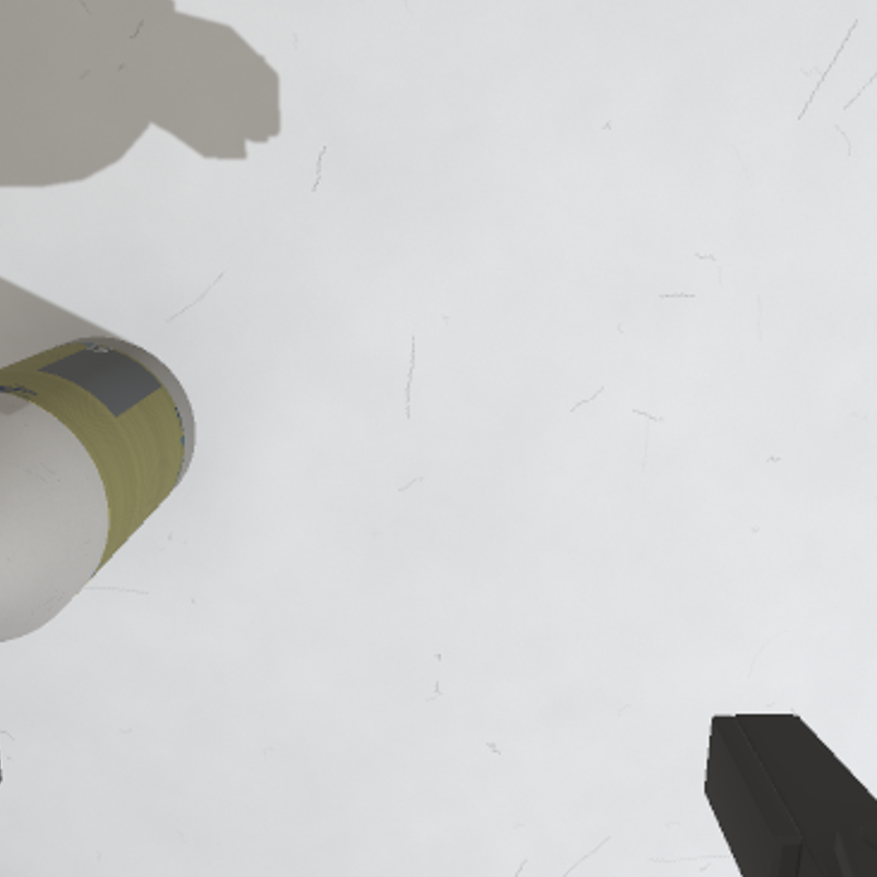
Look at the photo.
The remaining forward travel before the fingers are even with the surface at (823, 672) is 23.1 centimeters.
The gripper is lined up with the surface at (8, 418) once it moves 8.7 centimeters to the left and 0.6 centimeters up.
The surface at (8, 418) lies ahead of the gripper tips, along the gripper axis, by 13.2 centimeters.
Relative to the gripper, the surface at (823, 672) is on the right.
